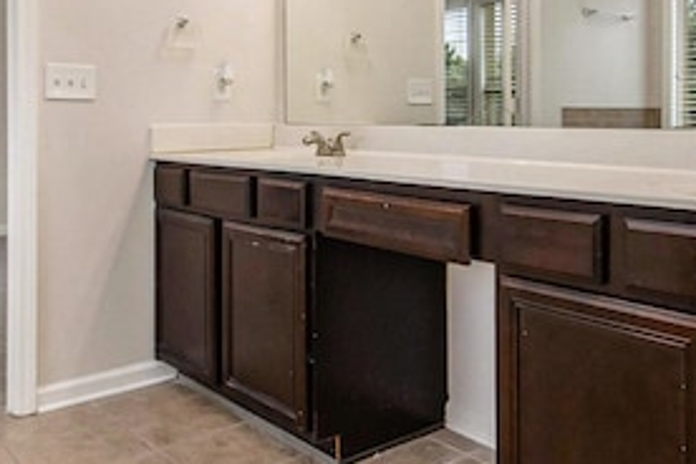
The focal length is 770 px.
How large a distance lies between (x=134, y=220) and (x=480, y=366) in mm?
1383

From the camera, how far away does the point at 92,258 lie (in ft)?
9.41

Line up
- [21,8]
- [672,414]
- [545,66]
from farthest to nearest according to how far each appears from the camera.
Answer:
[21,8] > [545,66] > [672,414]

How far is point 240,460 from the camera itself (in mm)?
2381

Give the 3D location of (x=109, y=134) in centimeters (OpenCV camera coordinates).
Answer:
(-85, -36, 283)

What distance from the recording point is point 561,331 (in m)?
1.52

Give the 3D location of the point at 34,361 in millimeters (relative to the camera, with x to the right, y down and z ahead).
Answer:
(-1038, 414, 2765)

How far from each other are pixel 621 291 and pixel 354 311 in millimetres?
997

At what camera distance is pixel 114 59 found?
2787 mm

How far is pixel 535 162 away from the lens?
2177 millimetres

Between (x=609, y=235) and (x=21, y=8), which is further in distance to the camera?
(x=21, y=8)

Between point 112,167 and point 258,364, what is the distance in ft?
3.13

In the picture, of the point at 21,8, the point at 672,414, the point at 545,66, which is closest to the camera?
the point at 672,414

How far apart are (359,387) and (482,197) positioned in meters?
0.86

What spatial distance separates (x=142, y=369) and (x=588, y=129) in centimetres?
188

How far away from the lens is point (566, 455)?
1.55 m

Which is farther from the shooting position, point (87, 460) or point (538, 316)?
point (87, 460)

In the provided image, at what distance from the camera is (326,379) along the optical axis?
2243mm

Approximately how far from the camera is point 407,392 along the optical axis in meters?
2.44

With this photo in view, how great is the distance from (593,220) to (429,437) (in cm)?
127

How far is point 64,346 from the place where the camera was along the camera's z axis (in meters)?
2.84

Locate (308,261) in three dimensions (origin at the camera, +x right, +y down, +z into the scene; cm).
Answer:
(-10, 7, 220)

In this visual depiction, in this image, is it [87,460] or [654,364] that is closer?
[654,364]
